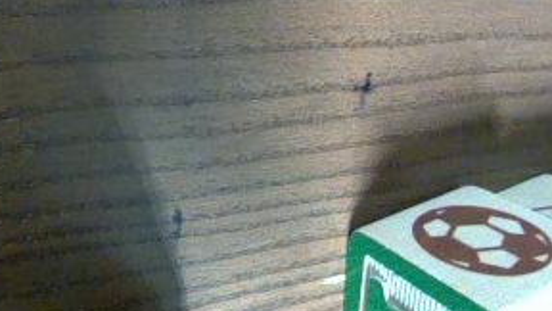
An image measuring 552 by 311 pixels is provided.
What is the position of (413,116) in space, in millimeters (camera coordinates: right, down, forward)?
(23, -7, 115)

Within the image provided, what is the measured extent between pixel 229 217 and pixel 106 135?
2.6cm

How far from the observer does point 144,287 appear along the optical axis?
9.1cm

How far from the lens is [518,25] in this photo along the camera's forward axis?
126 millimetres

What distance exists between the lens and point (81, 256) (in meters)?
0.082

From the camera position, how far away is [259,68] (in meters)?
0.091

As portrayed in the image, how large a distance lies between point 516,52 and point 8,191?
9.8 centimetres

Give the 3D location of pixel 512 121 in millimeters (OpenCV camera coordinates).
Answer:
(46, -7, 135)

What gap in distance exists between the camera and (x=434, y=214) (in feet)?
0.390

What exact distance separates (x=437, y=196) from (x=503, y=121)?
2.2cm

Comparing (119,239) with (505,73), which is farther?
(505,73)

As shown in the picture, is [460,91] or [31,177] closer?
[31,177]

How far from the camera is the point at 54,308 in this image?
0.082 meters

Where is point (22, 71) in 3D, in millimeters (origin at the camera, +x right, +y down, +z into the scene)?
(-30, -10, 69)

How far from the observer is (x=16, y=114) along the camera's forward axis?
70 millimetres

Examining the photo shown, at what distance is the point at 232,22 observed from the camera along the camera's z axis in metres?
0.085

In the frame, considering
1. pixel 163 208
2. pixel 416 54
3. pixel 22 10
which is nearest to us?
pixel 22 10

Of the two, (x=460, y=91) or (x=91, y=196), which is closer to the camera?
(x=91, y=196)

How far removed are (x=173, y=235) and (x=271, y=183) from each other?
0.018 metres

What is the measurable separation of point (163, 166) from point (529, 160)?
0.294ft

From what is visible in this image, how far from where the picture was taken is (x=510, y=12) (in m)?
0.123

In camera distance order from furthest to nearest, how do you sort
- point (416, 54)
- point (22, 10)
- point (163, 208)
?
1. point (416, 54)
2. point (163, 208)
3. point (22, 10)
